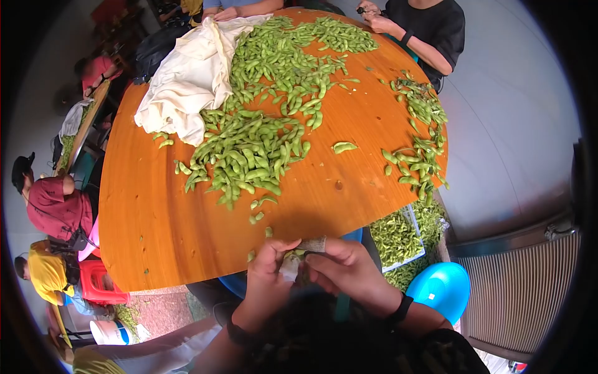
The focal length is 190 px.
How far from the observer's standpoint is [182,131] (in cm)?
38.4

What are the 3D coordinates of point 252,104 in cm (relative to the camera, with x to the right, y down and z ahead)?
(-10.1, -19.3, 41.6)

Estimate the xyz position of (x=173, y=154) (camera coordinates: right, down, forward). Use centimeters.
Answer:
(-30.0, -7.9, 39.6)

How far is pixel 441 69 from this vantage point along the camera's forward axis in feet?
1.505

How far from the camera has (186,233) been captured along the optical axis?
32.5cm

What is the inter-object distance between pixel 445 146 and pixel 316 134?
0.317 m

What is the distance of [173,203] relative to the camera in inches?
13.75

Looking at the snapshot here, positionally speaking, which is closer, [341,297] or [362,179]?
[341,297]

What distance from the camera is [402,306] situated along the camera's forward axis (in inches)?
8.33

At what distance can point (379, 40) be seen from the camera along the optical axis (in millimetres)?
507

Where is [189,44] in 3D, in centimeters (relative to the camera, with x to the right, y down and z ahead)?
(-27.5, -36.8, 33.4)

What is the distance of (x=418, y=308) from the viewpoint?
0.218m

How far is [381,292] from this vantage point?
0.207 metres

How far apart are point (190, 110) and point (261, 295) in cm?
41.2

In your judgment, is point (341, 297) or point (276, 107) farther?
point (276, 107)

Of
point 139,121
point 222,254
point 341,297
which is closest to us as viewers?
point 341,297

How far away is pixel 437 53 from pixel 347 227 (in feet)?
2.283

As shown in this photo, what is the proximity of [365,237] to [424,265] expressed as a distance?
805mm

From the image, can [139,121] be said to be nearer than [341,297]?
No

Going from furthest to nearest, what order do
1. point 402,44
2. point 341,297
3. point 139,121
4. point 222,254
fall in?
point 402,44, point 139,121, point 222,254, point 341,297

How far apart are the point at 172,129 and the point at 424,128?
0.621 meters

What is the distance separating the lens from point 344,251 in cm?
23.6

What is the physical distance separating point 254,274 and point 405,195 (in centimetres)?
28.9
